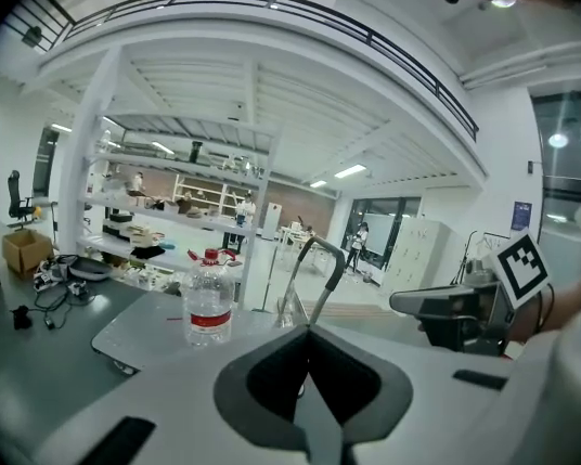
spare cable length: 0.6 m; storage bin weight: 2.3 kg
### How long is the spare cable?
The spare cable is 0.6 m long.

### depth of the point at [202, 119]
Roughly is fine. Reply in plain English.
1.1 m from the camera.

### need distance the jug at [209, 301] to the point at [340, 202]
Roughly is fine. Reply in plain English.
About 5.7 m apart.

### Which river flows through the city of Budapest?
The Danube flows through Budapest.

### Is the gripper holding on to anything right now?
Nothing that can be seen.

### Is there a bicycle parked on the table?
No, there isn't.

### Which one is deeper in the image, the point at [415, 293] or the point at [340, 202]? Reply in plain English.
My answer is the point at [340, 202].

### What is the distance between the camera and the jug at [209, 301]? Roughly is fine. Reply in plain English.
Roughly 0.6 m.

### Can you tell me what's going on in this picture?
It's a wide-angle view of a bright workshop-like room with a large clear plastic bottle on a table, white shelves full of items behind it, and a dark gripper in the foreground.

